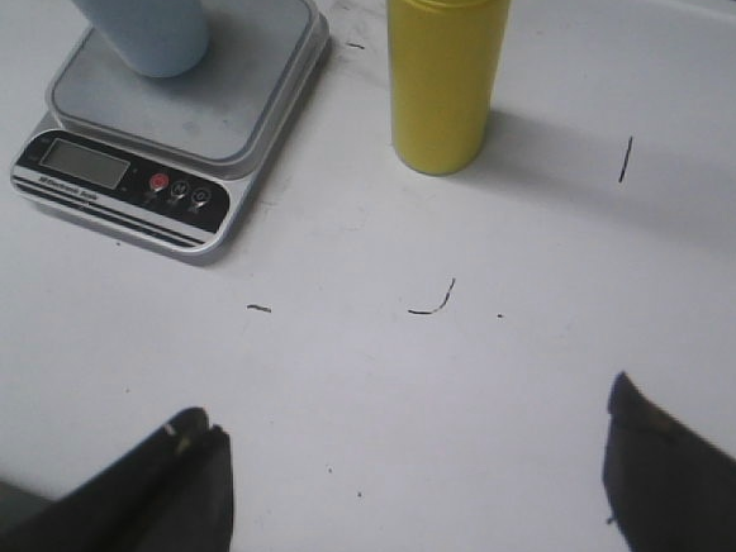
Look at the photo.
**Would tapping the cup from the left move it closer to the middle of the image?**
yes

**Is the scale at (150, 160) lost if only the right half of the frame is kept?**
yes

